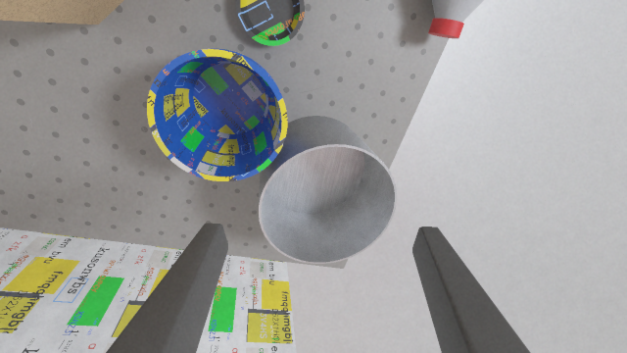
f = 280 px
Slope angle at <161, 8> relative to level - 0 deg
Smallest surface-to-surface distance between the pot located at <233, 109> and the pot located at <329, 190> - 0.2 inches
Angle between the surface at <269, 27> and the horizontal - 0 deg
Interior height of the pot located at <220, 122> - 3.2 inches
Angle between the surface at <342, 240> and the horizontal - 90 deg
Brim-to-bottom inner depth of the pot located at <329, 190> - 3.6 inches
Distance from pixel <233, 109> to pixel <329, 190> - 6.1 inches
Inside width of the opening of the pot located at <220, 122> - 3.9 inches
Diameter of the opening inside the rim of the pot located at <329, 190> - 5.2 inches
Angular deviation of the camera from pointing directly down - 29 deg
